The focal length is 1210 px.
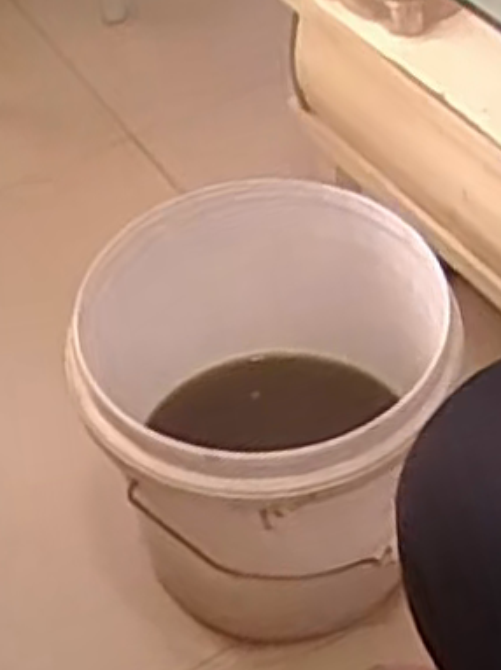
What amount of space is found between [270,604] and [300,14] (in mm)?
492

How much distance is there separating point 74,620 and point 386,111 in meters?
0.486

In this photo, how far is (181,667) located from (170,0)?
34.35 inches

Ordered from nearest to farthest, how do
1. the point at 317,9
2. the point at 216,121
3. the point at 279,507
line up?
the point at 279,507 → the point at 317,9 → the point at 216,121

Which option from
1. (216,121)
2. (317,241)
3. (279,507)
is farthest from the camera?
(216,121)

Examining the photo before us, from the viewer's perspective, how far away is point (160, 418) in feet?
3.132

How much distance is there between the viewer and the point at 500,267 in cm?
98.5

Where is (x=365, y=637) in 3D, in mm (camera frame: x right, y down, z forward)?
(88, 231, 924)

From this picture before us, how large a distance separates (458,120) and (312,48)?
176mm

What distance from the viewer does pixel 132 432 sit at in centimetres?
76.8

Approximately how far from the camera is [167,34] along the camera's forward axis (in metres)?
1.479

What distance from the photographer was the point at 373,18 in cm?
99.4

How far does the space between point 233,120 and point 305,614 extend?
598 mm

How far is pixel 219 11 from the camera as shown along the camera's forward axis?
4.830ft

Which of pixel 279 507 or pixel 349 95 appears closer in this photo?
pixel 279 507

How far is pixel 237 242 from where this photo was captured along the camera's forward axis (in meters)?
0.917

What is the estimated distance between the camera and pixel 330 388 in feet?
3.192

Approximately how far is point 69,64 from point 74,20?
0.073 m

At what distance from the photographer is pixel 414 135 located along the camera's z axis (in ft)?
3.238

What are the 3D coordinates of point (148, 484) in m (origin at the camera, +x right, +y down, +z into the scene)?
(-0.064, 0.095, 0.776)

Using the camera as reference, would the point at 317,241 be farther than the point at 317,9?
No

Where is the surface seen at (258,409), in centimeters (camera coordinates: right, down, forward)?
(0.7, 5.9, 95.7)
